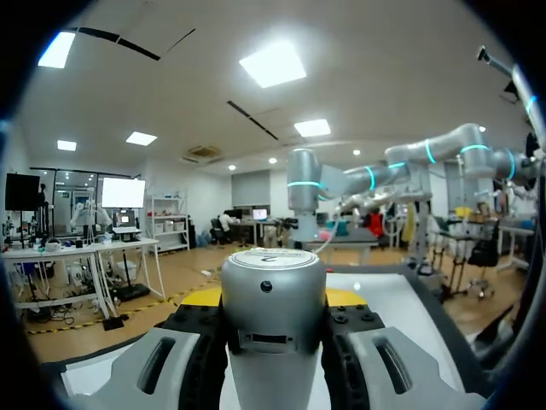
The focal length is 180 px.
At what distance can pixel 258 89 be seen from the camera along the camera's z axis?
202.1 cm

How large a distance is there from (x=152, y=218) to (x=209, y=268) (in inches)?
81.05

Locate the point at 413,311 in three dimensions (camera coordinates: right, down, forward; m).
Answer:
(0.356, 0.262, 0.317)

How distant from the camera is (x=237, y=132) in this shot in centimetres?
332.0

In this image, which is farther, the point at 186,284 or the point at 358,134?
the point at 358,134

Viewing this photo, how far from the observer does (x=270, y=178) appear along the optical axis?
17.758ft

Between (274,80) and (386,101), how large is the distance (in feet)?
5.65

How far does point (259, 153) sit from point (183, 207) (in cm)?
269.3

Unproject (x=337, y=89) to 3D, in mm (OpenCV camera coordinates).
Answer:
(820, -1661, 1960)

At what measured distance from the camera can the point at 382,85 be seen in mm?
1683

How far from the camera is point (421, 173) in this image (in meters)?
1.72

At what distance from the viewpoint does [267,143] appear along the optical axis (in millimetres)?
3995

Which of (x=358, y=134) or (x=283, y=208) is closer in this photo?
(x=358, y=134)

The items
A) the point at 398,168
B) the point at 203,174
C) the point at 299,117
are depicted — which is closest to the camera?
the point at 398,168

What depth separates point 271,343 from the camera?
0.214 ft

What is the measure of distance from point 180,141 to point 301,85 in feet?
9.07

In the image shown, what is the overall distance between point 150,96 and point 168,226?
3.40 meters

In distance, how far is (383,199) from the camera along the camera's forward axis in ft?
4.71

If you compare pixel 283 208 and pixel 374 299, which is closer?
pixel 374 299

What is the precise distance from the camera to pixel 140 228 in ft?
12.88

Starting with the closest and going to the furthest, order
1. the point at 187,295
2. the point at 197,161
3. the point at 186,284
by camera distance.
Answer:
the point at 187,295, the point at 186,284, the point at 197,161

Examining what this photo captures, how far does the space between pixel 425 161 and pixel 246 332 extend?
30.72 inches

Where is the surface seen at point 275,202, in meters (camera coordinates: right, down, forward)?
(-0.036, -0.243, 5.350)
